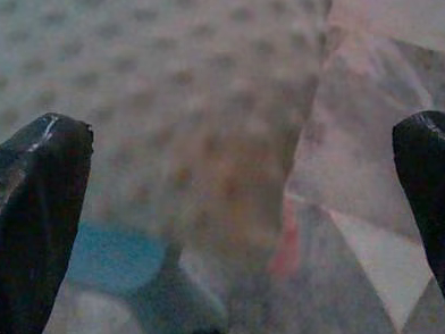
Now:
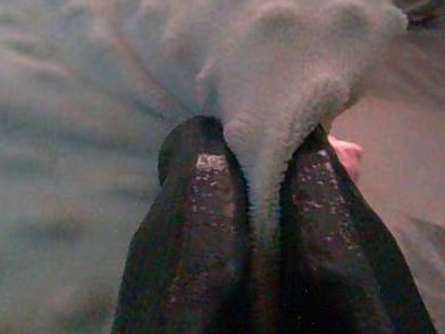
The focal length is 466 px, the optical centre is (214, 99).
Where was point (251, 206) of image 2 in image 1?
moved
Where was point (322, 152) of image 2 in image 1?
on the gripper
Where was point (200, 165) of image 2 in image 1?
moved
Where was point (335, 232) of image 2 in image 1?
on the gripper
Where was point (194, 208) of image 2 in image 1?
moved
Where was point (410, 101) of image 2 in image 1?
out of view
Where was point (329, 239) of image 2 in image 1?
on the gripper
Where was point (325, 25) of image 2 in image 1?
moved
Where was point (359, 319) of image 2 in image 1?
on the gripper
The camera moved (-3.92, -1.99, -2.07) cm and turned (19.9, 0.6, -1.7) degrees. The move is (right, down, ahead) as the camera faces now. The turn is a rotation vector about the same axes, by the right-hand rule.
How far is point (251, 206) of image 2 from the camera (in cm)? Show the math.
Same point in image 1: it moved, so can't triangulate
Depth by eye ≈ 6.5 cm
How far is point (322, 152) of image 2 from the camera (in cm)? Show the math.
Same point in image 1: it moves with the camera, so can't triangulate
Depth by eye ≈ 7.1 cm
